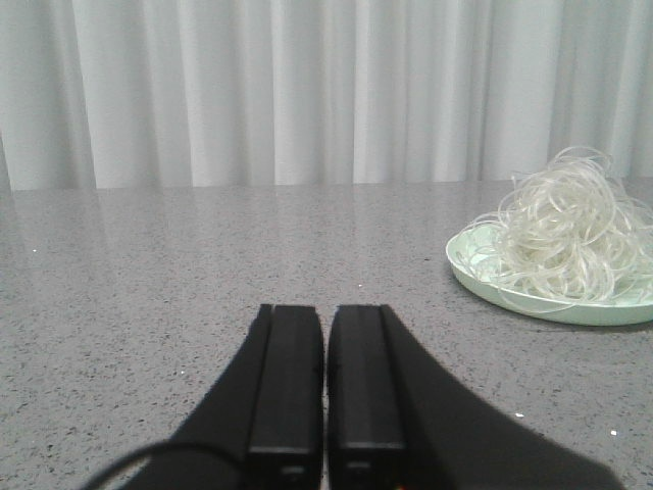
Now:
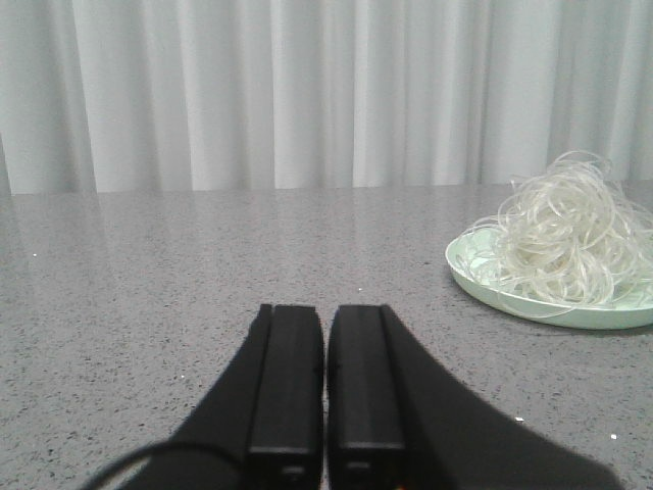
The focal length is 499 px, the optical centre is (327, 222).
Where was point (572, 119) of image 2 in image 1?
[573, 116]
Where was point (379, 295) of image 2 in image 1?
[379, 291]
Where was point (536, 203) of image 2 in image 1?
[536, 199]
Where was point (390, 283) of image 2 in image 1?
[390, 279]
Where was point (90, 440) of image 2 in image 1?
[89, 436]
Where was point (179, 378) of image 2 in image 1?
[178, 374]
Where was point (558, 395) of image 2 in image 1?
[559, 391]
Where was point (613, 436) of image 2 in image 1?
[613, 432]
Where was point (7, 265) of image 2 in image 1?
[7, 261]
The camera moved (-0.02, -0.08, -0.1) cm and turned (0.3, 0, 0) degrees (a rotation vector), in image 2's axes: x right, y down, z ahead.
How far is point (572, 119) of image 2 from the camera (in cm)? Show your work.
Match in image 1: (573, 116)
Lens distortion: small
With the camera's turn undone = (573, 116) rotated by (-0.3, 0, 0) degrees = (573, 119)
Shift in x = 573 - 572 = 1 px, too small to triangulate
Depth by eye ≈ 80.0 cm
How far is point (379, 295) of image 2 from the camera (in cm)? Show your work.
Match in image 1: (379, 291)
Lens distortion: small
With the camera's turn undone = (379, 291) rotated by (-0.3, 0, 0) degrees = (379, 294)
Shift in y = 294 - 295 = -1 px, too small to triangulate
Depth by eye ≈ 40.9 cm
